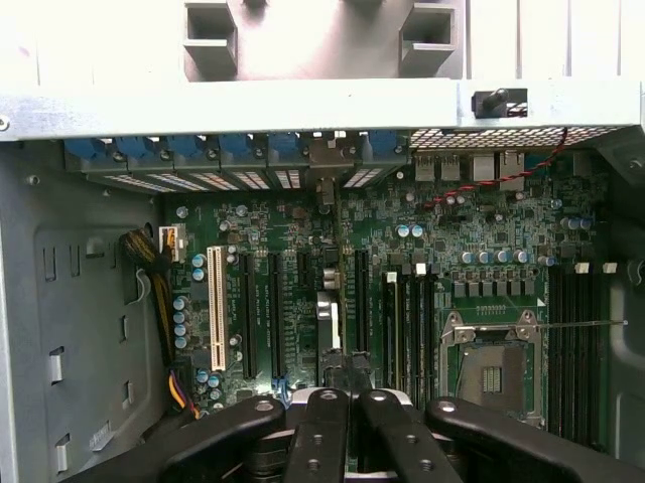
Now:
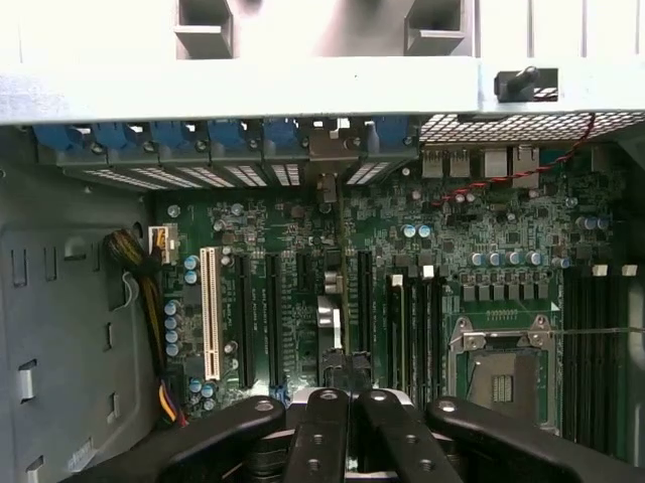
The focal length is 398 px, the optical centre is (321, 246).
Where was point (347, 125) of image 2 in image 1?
[343, 135]
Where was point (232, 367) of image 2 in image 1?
[236, 359]
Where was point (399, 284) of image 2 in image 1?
[394, 281]
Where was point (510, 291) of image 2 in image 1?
[498, 287]
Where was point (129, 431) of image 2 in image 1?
[141, 417]
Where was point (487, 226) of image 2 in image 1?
[476, 227]
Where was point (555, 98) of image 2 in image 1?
[526, 114]
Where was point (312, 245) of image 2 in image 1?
[312, 244]
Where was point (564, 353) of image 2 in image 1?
[550, 346]
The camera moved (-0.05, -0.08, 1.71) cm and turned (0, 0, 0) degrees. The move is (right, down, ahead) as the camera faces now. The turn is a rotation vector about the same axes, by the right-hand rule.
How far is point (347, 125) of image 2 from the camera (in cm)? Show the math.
Same point in image 1: (343, 135)
Lens distortion: small
Without the rotation = (343, 135) rotated by (0, 0, 0) degrees = (343, 135)
Parallax in y = 135 - 125 = 10 px
Pixels from centre = 135 - 246 = -111 px
Depth = (focal length * move down - pixels from centre * move ahead) / parallax = (398 * (-0.08) - (-111) * 1.71) / 10 = (-31.84 - (-189.81)) / 10 = 157.97 / 10 = 15.8 cm
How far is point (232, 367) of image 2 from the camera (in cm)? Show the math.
Same point in image 1: (236, 359)
Lens distortion: small
Without the rotation = (236, 359) rotated by (0, 0, 0) degrees = (236, 359)
Parallax in y = 359 - 367 = -8 px, too small to triangulate
Estimated depth: about 26.8 cm
